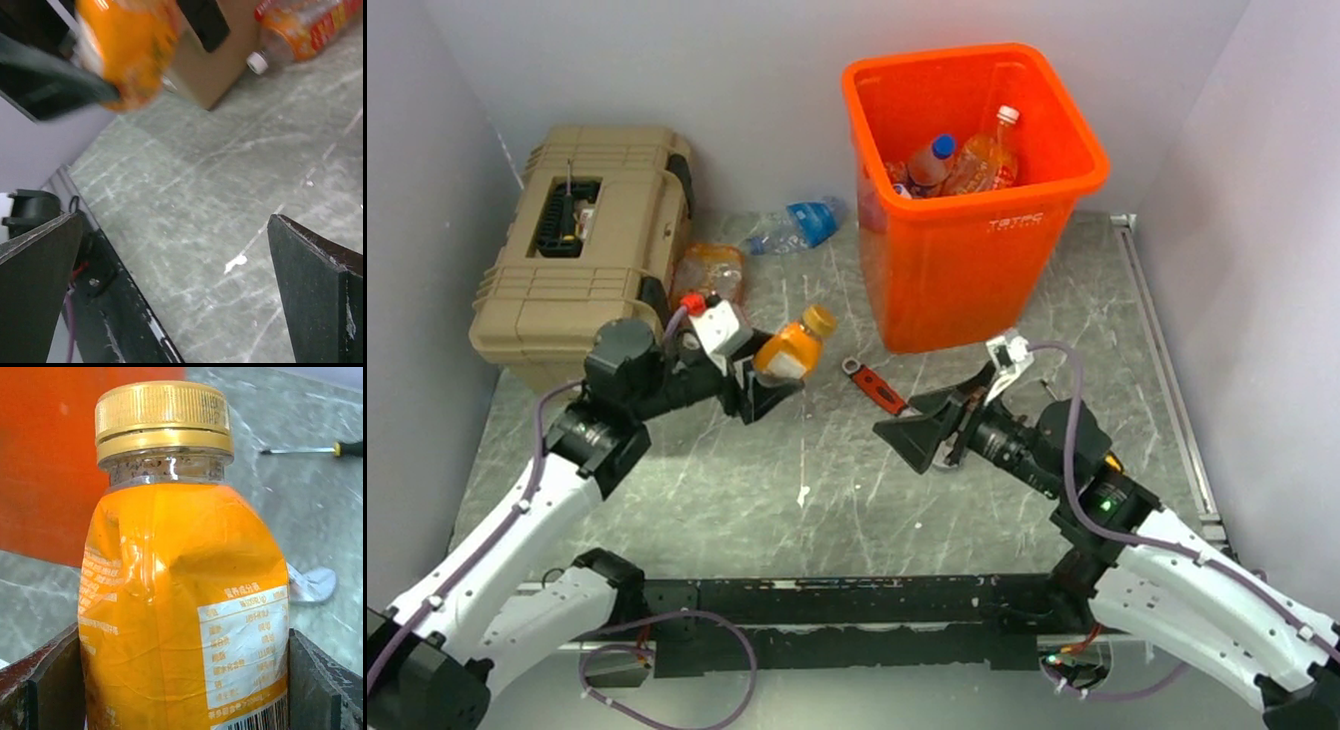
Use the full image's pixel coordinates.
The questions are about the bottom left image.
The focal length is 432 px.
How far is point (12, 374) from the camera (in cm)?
27.8
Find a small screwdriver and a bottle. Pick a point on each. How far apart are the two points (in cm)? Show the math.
Small screwdriver: pixel (354, 449), depth ≈ 57.1 cm
Bottle: pixel (180, 622), depth ≈ 10.7 cm
Gap across the image ≈ 27.6 cm
Depth gap = 57.1 - 10.7 = 46.4 cm
Total distance = sqrt(gap across the image^2 + depth gap^2) = sqrt(27.6^2 + 46.4^2) = 54.0 cm
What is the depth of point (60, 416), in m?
0.30
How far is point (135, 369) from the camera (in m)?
0.34
